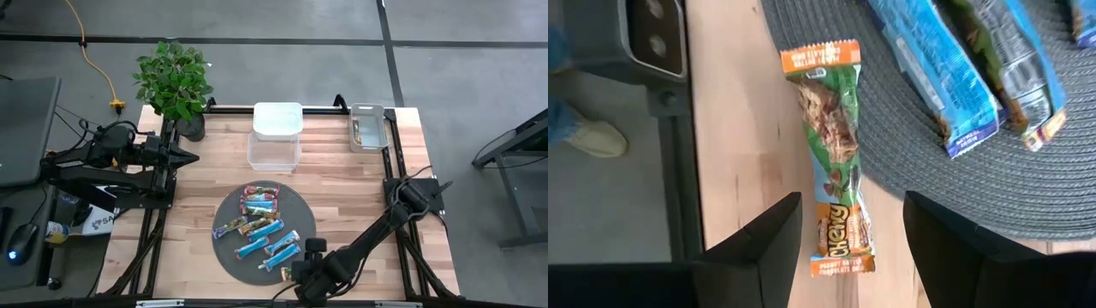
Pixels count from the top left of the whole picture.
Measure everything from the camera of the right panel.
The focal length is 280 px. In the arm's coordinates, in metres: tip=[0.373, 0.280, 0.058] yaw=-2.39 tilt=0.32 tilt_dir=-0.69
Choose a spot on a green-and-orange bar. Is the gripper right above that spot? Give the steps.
Green-and-orange bar: pixel (832, 162)
Going straight down, the gripper lands at: (849, 184)
Gap right in the picture ≈ -0.009 m
Gap up in the picture ≈ 0.012 m
Picture right, in the arm's axes = (cos(yaw), sin(yaw)) = (cos(-2.39), sin(-2.39)) = (-0.731, -0.683)
Picture up, in the arm's axes = (-sin(yaw), cos(yaw)) = (0.683, -0.731)
Move = gap right · picture right + gap up · picture up = -0.009 · (-0.731, -0.683) + 0.012 · (0.683, -0.731) = (0.015, -0.003) m
Goal = tip + move = (0.373, 0.280) + (0.015, -0.003) = (0.388, 0.277) m
Distance to move = √(0.015² + (-0.003)²) = 0.015 m
Lined up (within 0.02 m)? 0.015 < 0.02, so yes
